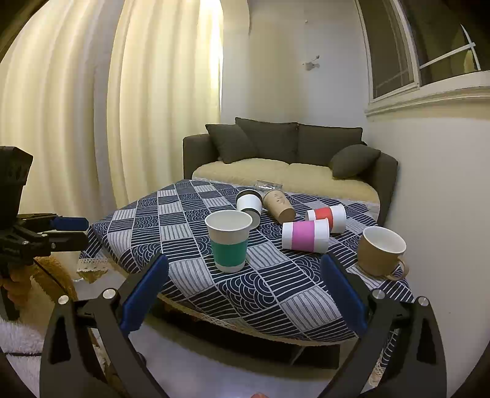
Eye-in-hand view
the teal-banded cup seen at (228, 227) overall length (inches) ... 4.3
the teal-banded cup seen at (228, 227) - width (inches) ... 2.4
